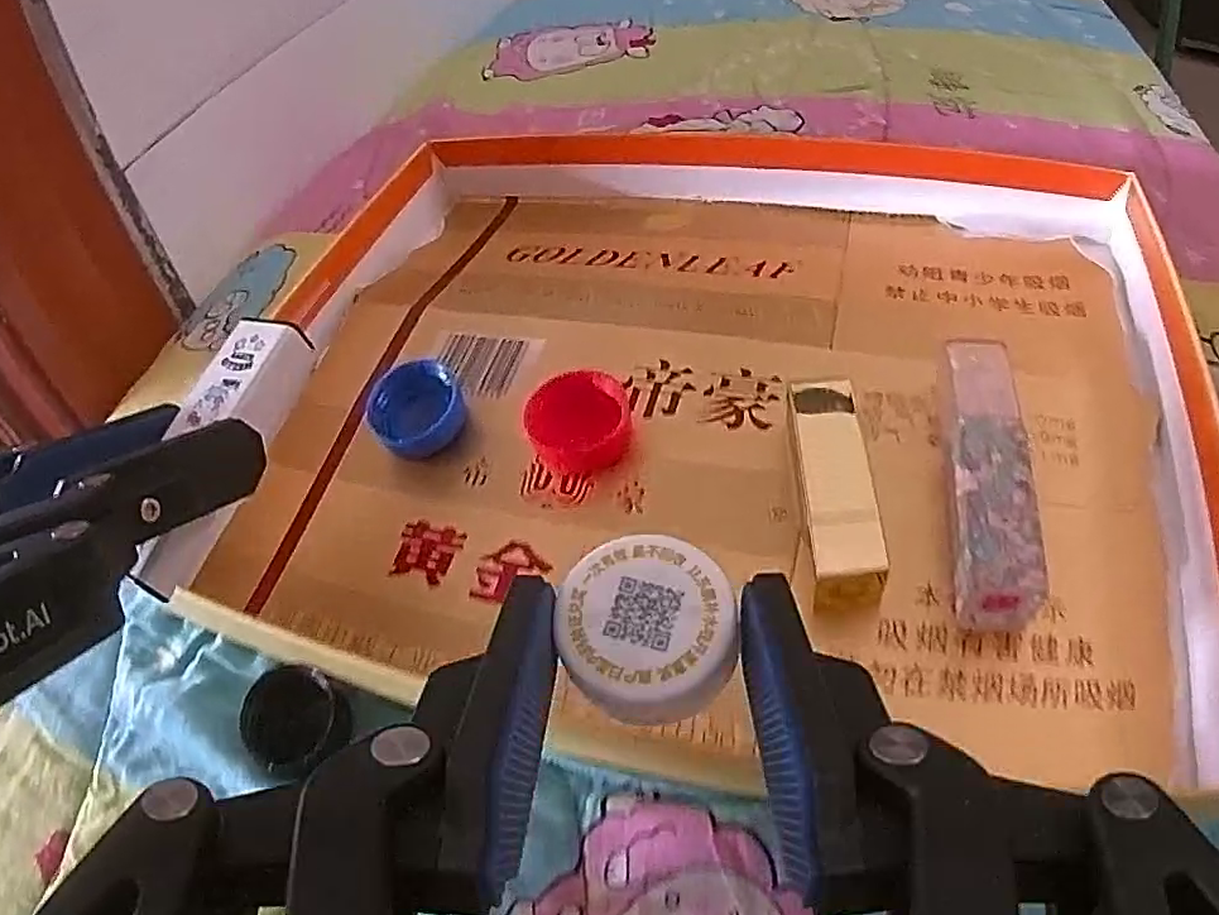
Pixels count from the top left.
The estimated width of the blue cap located at (418, 411) is 1.2 inches.
Looking at the blue cap located at (418, 411) and the gold box located at (833, 469), the one further back is the blue cap.
A straight line from the white cap located at (643, 611) to the gold box located at (833, 469) would be 3.4 inches long.
